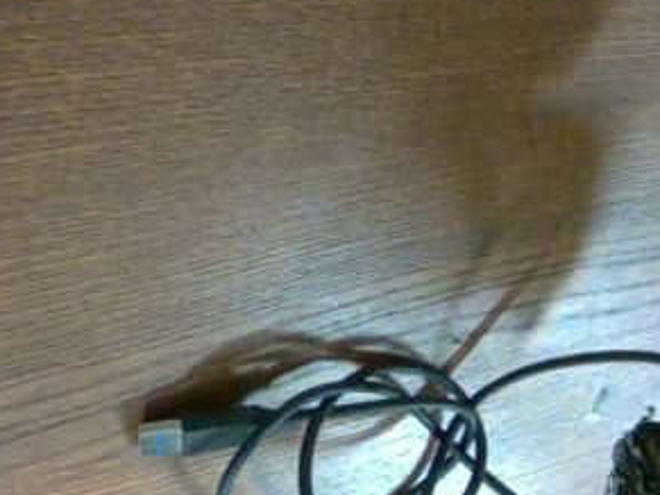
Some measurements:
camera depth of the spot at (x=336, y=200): 223 millimeters
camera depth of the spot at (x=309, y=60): 201 millimeters
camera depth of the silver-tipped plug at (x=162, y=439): 225 millimeters
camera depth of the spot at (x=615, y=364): 312 millimeters
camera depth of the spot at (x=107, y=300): 203 millimeters
